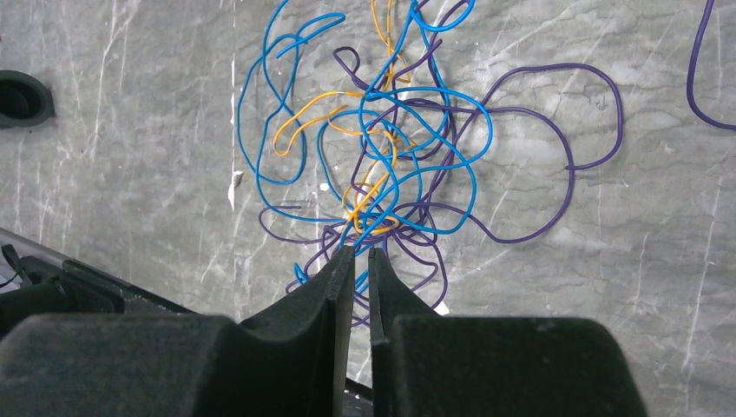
[request] Between pixel (604,182) and pixel (232,27), which is at greater depth?
[reply] Probably pixel (232,27).
[request] Determine whether pixel (265,328) or pixel (674,220) is closer to the camera.
[reply] Pixel (265,328) is nearer.
[request] Looking at this photo, what's the depth of pixel (333,152) (millimetres)? Roughly is fine.
[reply] Around 241 mm.
